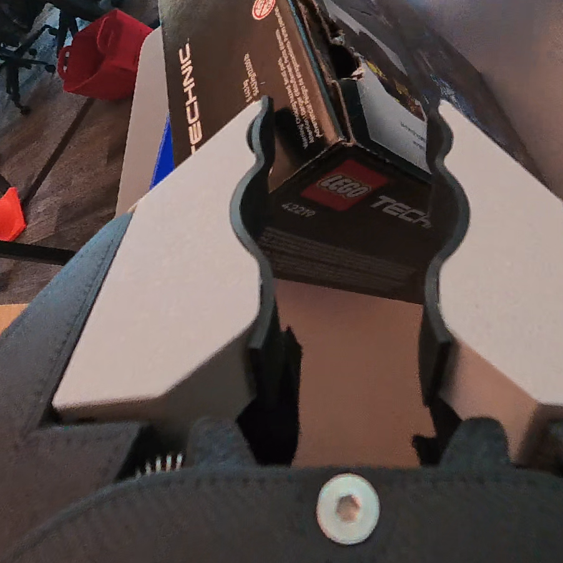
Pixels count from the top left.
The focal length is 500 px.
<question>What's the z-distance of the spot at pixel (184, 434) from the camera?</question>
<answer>2.9 inches</answer>
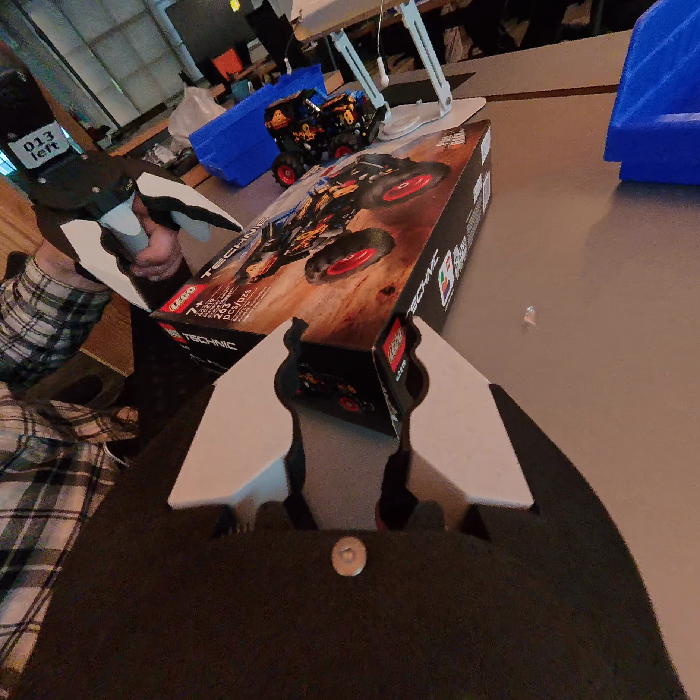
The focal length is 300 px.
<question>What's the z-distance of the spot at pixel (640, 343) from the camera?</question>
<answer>6.8 inches</answer>
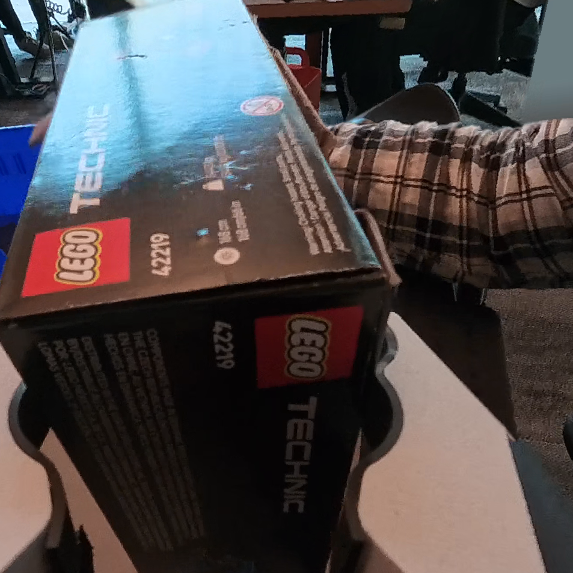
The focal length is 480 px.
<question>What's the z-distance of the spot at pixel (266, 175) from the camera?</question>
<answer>4.2 inches</answer>
